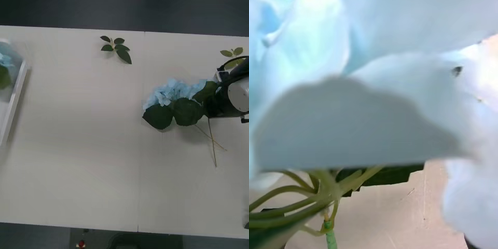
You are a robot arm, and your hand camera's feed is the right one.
- Let me know the depth of the spot at (x=389, y=185). Answer in millimetres. Digits only.
= 142
- How far do you reckon the spot at (x=300, y=248) is from the spot at (x=402, y=214), in millimetres? Digits only.
= 78
- Report the depth value at the spot at (x=402, y=214). Answer in millimetres. Digits only.
= 148
- How far does the camera sit from the spot at (x=377, y=238), in millimetres? Digits only.
= 151
- Looking at this photo, what's the depth of the spot at (x=362, y=220), in millimetres? Digits only.
= 147
- What's the camera's distance to the spot at (x=427, y=237), in millimetres? Digits only.
= 152
- What depth does the camera see the spot at (x=350, y=245) at, in millimetres? Digits only.
= 152
- How far back from the lens is the spot at (x=300, y=248), in millimetres? Digits only.
= 150
